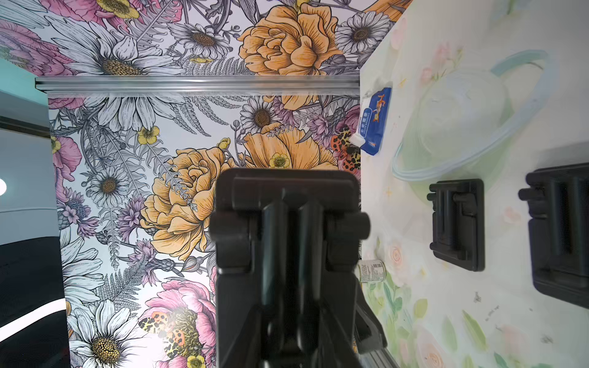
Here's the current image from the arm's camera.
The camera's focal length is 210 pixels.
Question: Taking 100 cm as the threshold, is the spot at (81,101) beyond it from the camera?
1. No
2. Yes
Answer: 1

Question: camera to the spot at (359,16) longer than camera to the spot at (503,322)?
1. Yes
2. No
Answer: 1

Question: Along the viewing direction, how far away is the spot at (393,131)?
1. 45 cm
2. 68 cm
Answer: 1

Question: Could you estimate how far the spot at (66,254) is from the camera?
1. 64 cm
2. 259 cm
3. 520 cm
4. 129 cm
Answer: 1

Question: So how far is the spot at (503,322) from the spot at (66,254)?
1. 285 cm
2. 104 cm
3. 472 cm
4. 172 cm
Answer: 2

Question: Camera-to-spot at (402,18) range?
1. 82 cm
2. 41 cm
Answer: 2

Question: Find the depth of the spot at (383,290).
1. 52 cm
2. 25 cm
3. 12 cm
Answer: 1

